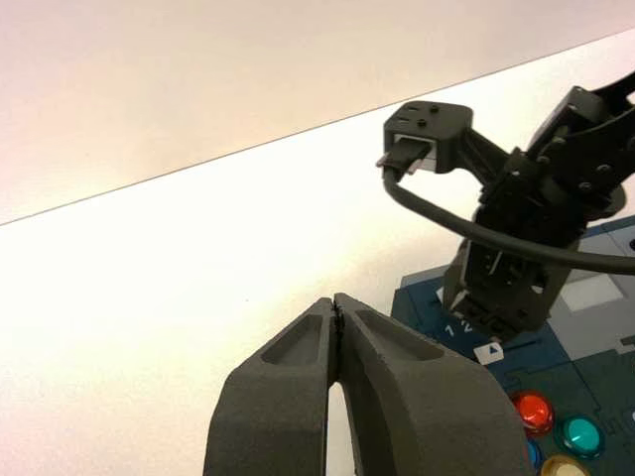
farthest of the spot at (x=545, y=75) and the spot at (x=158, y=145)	the spot at (x=545, y=75)
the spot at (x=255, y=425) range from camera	6.9 centimeters
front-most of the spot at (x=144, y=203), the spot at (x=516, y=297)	the spot at (x=516, y=297)
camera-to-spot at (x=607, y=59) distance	69.1 centimeters
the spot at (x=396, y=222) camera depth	53.5 centimeters
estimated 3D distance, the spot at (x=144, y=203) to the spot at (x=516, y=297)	49.7 centimeters
